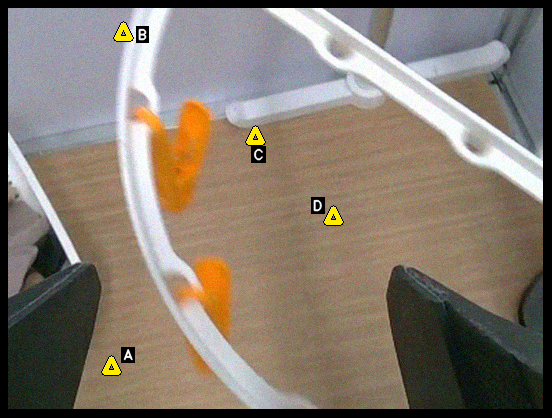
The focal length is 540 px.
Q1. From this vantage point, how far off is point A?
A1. 0.573m.

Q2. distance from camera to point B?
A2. 0.598m.

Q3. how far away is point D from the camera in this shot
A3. 0.642m.

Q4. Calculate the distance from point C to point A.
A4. 0.327m.

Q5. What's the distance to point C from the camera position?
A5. 0.696m.

